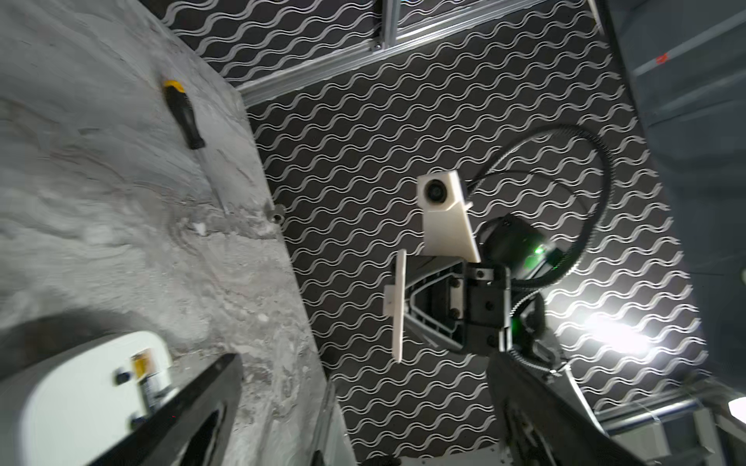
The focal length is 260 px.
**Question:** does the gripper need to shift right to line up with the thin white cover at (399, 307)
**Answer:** Yes.

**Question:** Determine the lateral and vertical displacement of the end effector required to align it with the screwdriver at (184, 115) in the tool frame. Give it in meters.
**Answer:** It's 0.251 m left and 0.048 m up in the gripper's frame.

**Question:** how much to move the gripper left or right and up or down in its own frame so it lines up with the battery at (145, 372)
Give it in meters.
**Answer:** In gripper coordinates, pointing the fingers straight at the battery at (145, 372) calls for a shift of 0.158 m left and 0.086 m down.

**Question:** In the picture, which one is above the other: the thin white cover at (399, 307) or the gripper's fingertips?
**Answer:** In the picture, the thin white cover at (399, 307) is above the gripper's fingertips.

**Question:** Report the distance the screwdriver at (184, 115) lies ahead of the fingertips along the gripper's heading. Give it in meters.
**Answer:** 0.319 m forward.

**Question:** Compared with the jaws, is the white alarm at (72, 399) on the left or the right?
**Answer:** The white alarm at (72, 399)? left.

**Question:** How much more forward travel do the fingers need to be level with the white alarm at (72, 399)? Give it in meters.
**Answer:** Approximately 0.024 m.

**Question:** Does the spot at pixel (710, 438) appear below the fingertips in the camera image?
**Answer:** Yes.

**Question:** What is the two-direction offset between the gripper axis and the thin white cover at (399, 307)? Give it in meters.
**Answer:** Go 0.020 m right and 0.035 m down.

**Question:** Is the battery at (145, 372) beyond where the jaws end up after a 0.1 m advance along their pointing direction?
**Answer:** No.

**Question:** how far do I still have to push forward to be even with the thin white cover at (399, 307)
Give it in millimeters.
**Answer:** Roughly 64 mm ahead of the tips.

